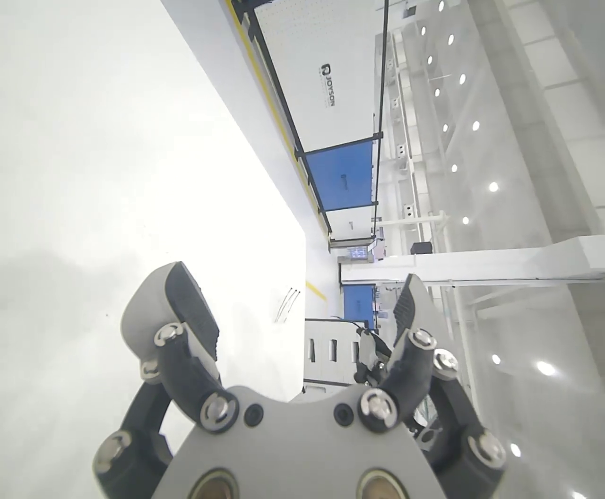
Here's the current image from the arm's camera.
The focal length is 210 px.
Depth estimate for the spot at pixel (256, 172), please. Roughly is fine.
That's 49 centimeters.
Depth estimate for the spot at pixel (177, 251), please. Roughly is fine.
That's 28 centimeters.
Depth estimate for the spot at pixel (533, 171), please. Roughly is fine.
That's 265 centimeters.
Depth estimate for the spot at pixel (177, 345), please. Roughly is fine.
That's 7 centimeters.
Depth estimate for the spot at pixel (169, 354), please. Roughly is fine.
That's 7 centimeters.
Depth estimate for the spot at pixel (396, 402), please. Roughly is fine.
That's 6 centimeters.
